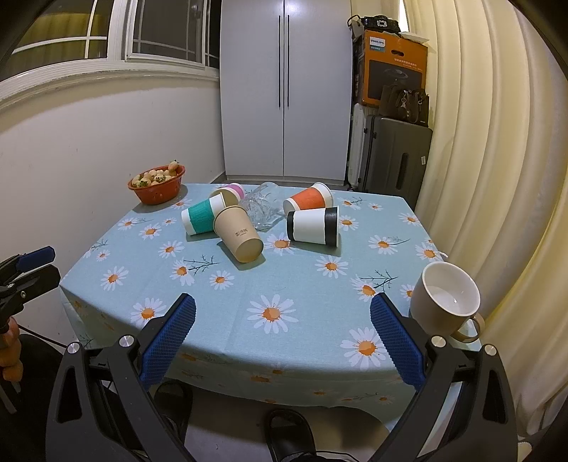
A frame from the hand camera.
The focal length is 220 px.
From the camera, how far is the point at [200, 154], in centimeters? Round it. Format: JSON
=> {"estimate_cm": 138}
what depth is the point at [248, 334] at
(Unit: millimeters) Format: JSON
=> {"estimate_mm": 252}
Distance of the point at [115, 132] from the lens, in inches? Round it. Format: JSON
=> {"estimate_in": 24}
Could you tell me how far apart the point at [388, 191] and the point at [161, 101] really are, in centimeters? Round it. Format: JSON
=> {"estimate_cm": 136}
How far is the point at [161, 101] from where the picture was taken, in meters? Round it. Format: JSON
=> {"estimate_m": 0.85}
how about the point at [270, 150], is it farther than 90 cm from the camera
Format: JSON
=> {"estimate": true}
